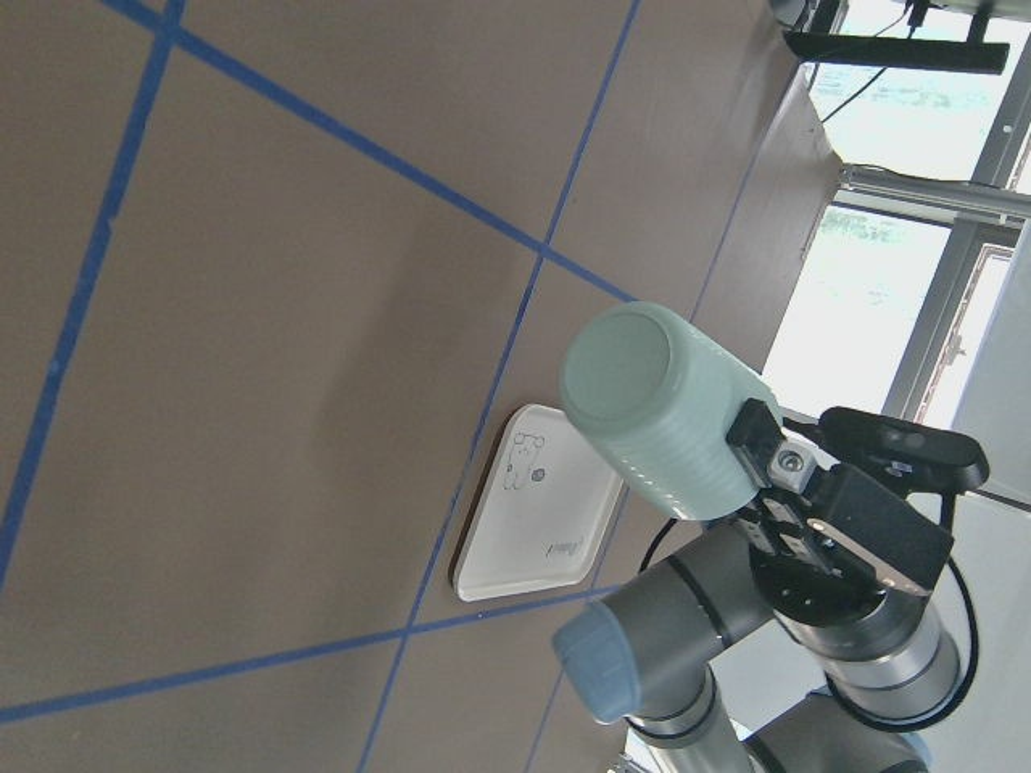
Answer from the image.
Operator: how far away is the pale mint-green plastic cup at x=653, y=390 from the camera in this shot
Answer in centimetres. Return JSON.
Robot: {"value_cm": 36.4}
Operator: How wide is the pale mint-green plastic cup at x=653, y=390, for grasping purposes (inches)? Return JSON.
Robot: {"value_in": 4.2}
